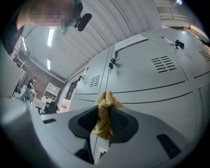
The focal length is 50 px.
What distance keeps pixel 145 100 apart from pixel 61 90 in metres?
4.850

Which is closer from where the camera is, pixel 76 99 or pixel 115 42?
pixel 76 99

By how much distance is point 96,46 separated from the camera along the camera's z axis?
131.4 cm

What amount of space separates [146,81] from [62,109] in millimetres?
1769

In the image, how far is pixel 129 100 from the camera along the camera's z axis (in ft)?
0.382

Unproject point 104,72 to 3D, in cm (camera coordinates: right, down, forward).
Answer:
(-0.1, -5.4, 24.7)

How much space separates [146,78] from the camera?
11.3 cm

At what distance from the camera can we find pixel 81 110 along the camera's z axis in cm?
7.4

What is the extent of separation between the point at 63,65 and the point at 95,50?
2.092m

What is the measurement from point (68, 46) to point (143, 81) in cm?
222.9

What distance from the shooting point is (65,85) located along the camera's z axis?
11.506 ft

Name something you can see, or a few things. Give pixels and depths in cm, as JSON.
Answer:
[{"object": "cloth", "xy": [104, 113], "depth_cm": 9.8}]

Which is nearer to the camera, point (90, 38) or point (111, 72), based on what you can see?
point (111, 72)

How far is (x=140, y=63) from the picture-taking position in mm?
144

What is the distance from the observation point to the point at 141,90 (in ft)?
0.360

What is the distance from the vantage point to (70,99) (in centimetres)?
237.1

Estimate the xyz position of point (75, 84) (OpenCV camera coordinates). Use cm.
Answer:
(-190.1, 13.6, 290.2)

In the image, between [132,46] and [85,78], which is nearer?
[132,46]
